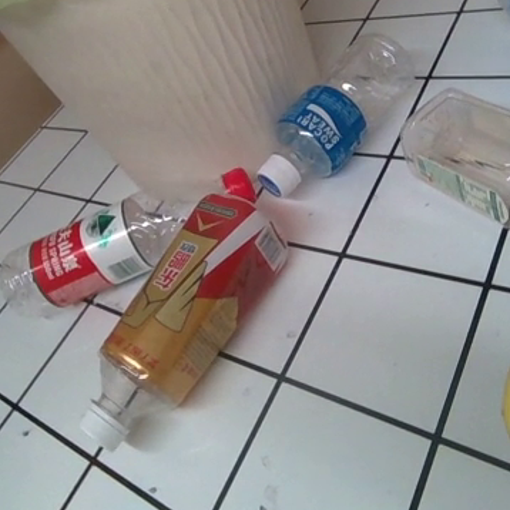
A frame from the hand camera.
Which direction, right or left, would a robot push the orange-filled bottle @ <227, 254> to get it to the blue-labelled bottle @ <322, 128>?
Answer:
right
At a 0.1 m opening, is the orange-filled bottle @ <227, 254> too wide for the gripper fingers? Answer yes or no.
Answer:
no
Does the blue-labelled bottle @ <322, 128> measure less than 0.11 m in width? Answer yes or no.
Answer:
yes
